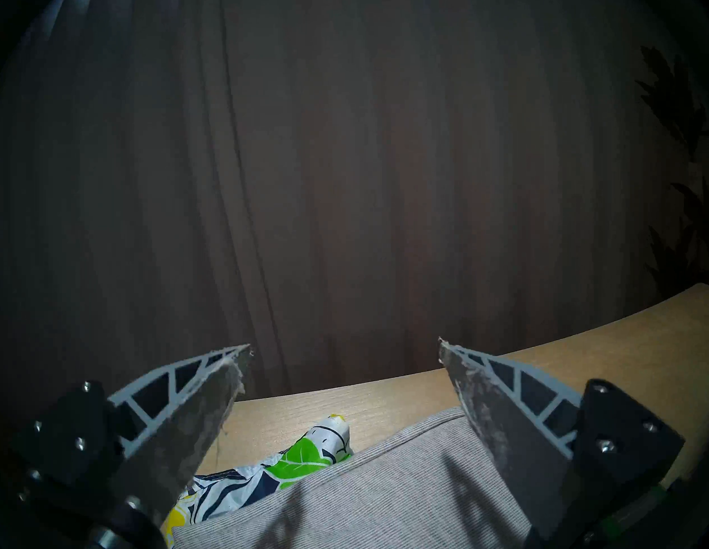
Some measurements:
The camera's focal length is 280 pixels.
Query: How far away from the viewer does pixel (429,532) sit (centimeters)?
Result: 11.3 cm.
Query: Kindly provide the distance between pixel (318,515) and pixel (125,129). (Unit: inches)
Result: 41.1 in.
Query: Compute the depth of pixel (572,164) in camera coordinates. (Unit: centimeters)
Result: 84.5 cm.
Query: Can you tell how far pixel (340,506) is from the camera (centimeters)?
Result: 13.6 cm.
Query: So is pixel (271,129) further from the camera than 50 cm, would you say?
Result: Yes.
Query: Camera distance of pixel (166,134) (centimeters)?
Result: 71.4 cm.
